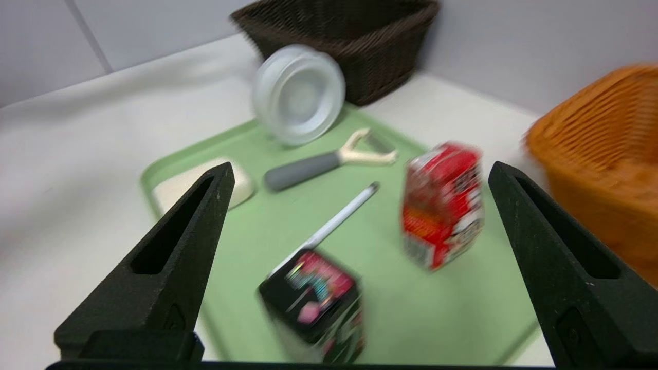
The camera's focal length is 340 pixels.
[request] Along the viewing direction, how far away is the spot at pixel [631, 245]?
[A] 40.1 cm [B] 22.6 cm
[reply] [B] 22.6 cm
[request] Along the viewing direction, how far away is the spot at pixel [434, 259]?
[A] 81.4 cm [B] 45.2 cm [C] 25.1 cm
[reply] [C] 25.1 cm
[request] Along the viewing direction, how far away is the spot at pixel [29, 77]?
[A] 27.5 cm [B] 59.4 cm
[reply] [B] 59.4 cm
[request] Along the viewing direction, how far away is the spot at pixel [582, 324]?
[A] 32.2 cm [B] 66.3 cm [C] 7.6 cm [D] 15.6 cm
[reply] [C] 7.6 cm
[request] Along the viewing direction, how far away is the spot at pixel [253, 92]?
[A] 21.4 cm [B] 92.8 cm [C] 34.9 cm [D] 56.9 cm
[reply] [C] 34.9 cm
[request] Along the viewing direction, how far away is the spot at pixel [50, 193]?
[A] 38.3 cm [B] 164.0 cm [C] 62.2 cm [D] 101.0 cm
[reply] [A] 38.3 cm
